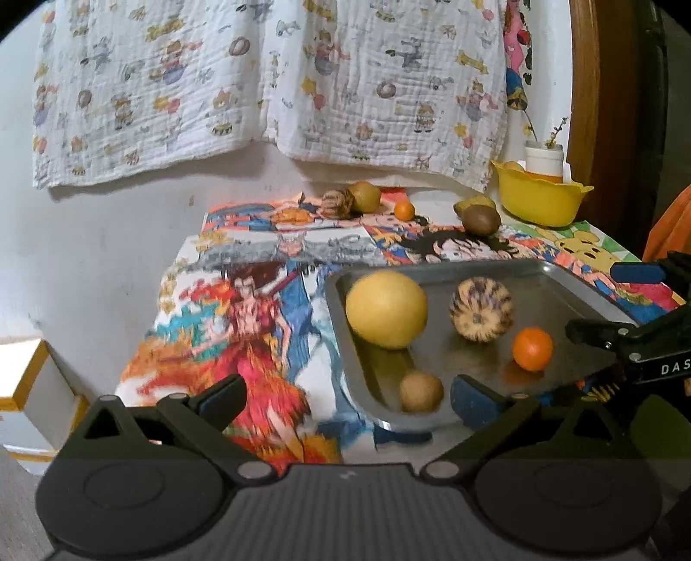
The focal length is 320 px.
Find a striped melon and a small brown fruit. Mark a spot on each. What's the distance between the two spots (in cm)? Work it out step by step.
Striped melon: at (480, 310), depth ≈ 21.9 cm
Small brown fruit: at (420, 392), depth ≈ 17.2 cm
Offset across the image ≈ 7.1 cm
Depth offset = 21.9 − 17.2 = 4.7 cm
Straight-line distance = √(offset across the image² + depth offset²) = √(7.1² + 4.7²) = 8.5 cm
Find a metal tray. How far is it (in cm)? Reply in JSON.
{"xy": [574, 281], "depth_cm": 31.8}
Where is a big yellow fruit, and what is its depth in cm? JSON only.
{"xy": [386, 309], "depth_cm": 21.4}
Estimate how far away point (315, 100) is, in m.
0.432
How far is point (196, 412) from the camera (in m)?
0.093
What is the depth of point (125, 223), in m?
0.504
